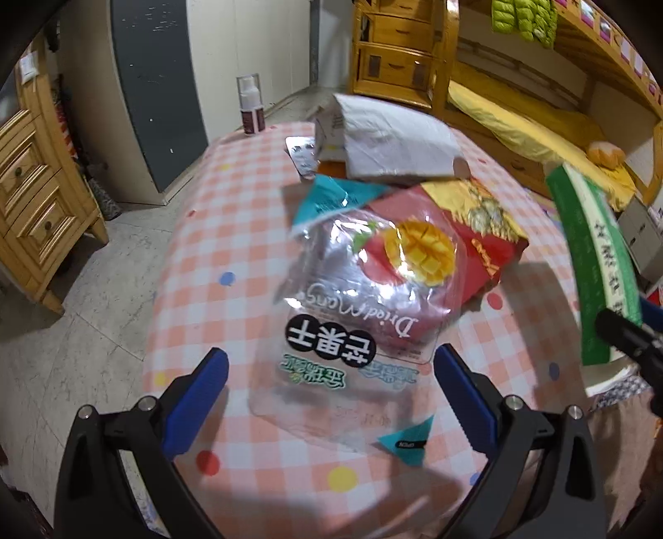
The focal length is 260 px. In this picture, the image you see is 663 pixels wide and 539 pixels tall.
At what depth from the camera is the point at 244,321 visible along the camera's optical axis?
0.495 ft

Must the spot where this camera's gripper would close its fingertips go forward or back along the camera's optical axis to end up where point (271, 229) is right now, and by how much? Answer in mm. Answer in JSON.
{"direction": "forward", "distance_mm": 68}

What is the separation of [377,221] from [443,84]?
1258 millimetres

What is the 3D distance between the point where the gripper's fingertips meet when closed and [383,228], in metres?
0.069

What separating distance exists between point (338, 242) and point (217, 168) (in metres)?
0.226

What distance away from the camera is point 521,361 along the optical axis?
13.3 cm

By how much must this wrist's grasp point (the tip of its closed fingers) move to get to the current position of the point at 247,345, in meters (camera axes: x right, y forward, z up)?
(-0.049, 0.012, -0.004)

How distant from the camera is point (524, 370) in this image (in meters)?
0.129

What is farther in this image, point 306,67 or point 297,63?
point 306,67

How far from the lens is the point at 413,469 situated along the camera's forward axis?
100 mm

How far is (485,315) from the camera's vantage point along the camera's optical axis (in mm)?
155

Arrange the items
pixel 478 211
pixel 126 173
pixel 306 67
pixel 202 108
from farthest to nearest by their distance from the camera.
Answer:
pixel 306 67
pixel 202 108
pixel 126 173
pixel 478 211

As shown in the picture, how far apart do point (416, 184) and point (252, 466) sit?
19.9cm

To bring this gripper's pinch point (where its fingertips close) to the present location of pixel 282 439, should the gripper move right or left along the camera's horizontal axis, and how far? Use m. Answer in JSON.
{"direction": "left", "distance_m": 0.024}

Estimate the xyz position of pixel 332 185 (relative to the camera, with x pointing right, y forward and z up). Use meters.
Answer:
(0.001, 0.137, 0.053)

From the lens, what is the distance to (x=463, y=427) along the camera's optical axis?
7.3 cm

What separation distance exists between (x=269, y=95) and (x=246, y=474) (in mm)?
1891

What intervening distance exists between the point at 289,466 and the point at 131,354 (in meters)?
0.696

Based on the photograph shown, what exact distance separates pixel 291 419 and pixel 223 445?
4.2cm

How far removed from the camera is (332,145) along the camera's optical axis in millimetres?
169

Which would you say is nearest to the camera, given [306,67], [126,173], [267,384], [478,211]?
[267,384]

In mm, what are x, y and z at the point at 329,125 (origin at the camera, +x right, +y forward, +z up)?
(-1, 165, 116)

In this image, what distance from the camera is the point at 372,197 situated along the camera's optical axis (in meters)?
0.142

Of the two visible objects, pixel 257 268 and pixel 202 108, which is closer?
pixel 257 268

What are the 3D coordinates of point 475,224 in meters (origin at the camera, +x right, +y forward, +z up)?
(0.103, 0.157, 0.040)

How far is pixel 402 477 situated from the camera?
98 millimetres

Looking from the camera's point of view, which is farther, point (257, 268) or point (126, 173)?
point (126, 173)
